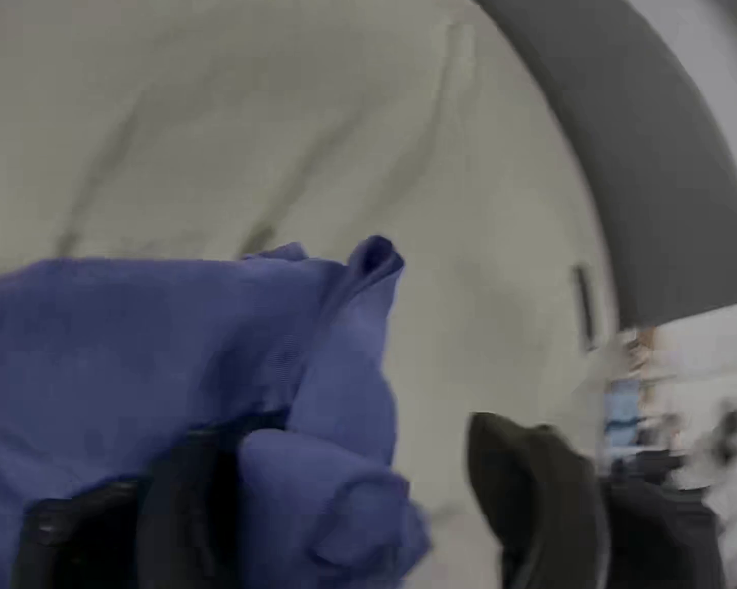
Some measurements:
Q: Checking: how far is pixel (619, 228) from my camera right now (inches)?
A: 23.4
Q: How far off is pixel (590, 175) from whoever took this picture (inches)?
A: 25.1
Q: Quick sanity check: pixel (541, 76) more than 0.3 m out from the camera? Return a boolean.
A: true
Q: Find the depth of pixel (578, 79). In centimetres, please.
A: 56.8
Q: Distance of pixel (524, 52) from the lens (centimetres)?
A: 67.5
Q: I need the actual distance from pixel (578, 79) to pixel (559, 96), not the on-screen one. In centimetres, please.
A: 9.1
